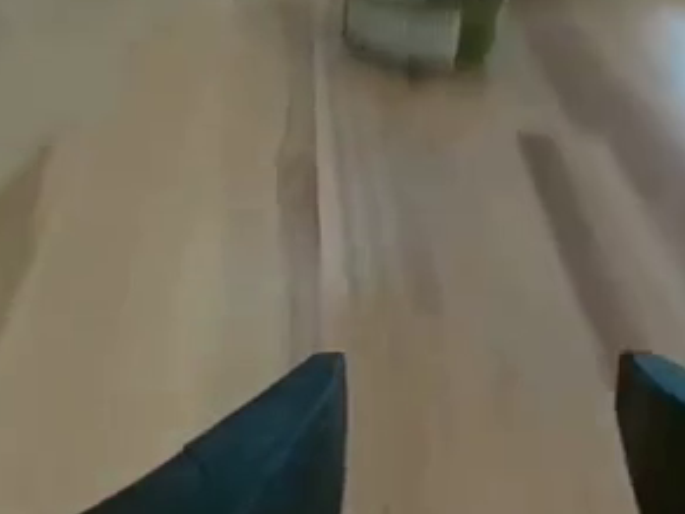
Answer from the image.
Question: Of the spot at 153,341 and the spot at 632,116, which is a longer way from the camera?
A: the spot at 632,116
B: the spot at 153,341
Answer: A

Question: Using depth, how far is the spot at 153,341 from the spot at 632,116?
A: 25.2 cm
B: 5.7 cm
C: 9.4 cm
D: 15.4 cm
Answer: A

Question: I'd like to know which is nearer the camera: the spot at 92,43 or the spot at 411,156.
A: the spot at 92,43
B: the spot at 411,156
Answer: B

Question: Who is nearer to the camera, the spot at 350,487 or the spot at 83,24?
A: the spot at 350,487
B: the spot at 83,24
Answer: A

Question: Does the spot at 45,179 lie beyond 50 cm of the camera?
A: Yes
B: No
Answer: B

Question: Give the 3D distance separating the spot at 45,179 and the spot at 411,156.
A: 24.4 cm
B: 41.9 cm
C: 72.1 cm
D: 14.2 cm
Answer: D

